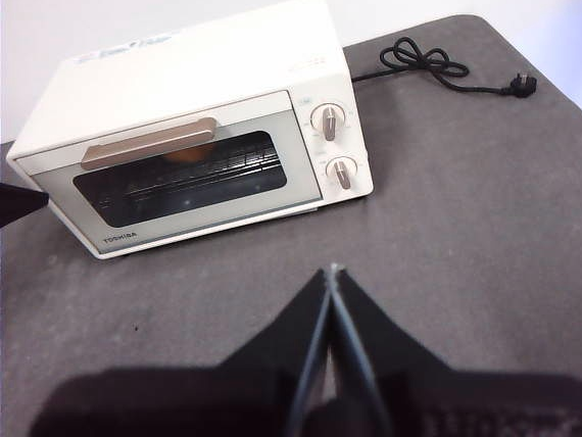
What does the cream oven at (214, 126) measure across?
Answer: 35.5 centimeters.
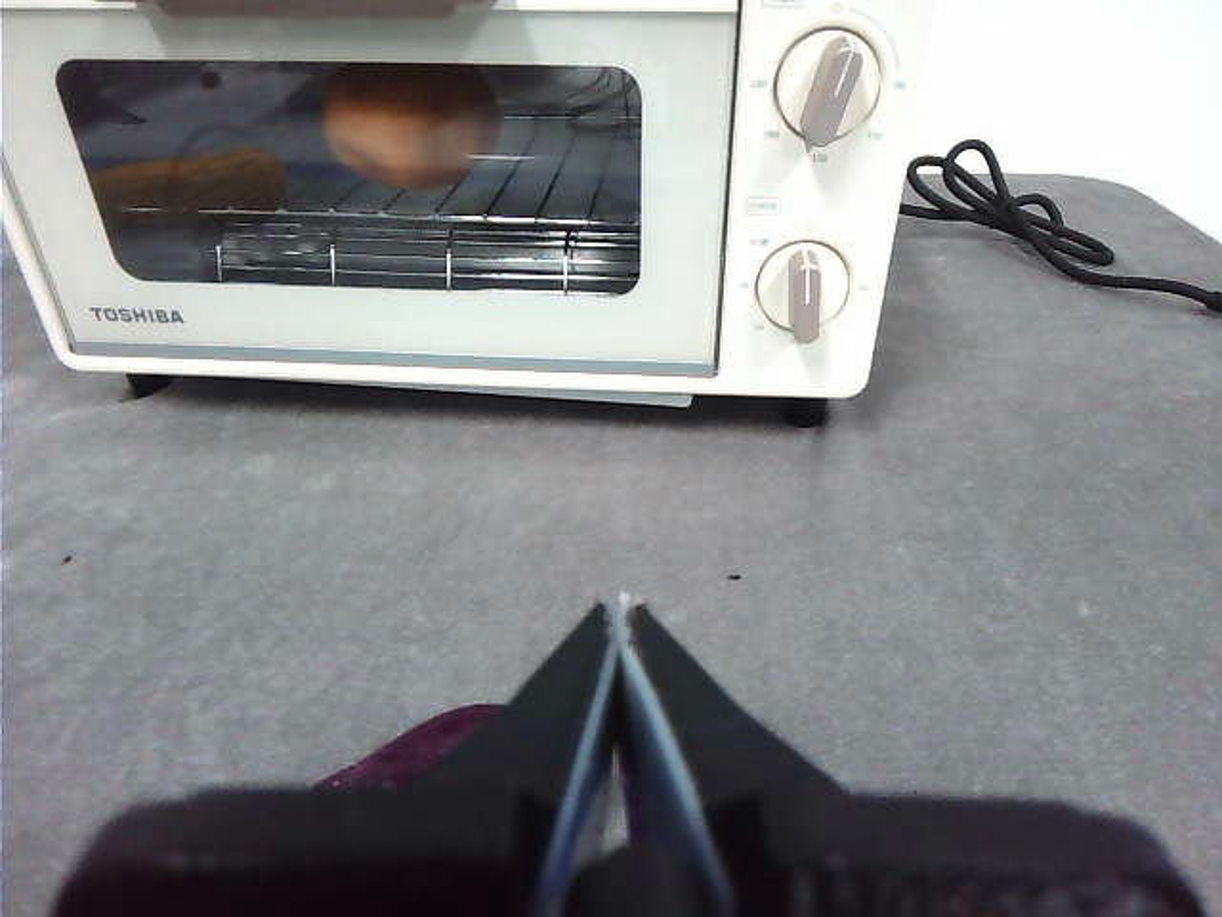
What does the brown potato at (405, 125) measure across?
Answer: 4.5 centimeters.
